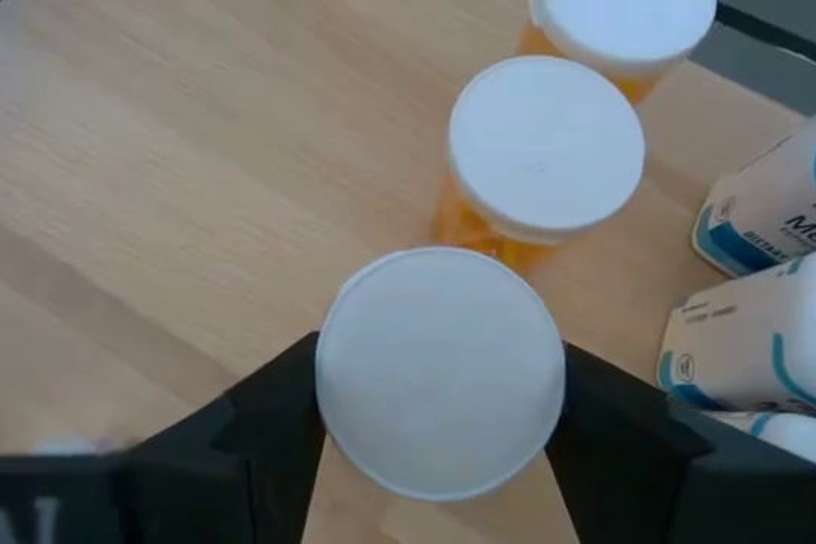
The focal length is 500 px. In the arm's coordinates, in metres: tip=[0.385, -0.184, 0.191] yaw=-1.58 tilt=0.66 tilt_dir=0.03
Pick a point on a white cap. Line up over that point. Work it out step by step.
White cap: at (440, 370)
Going straight down, the gripper lands at: (432, 358)
Gap right in the image ≈ 0.000 m
Gap up in the image ≈ -0.005 m
Image right, in the arm's axes = (cos(yaw), sin(yaw)) = (cos(-1.58), sin(-1.58)) = (-0.009, -1.000)
Image up, in the arm's axes = (-sin(yaw), cos(yaw)) = (1.000, -0.009)
Move = gap right * image right + gap up * image up = 0.000 * (-0.009, -1.000) + (-0.005) * (1.000, -0.009) = (-0.005, 0.000) m
Goal = tip + move = (0.385, -0.184) + (-0.005, 0.000) = (0.380, -0.184) m
Distance to move = sqrt((-0.005)^2 + 0.000^2) = 0.005 m
Lined up already (within 0.02 m)? 0.005 < 0.02, so yes
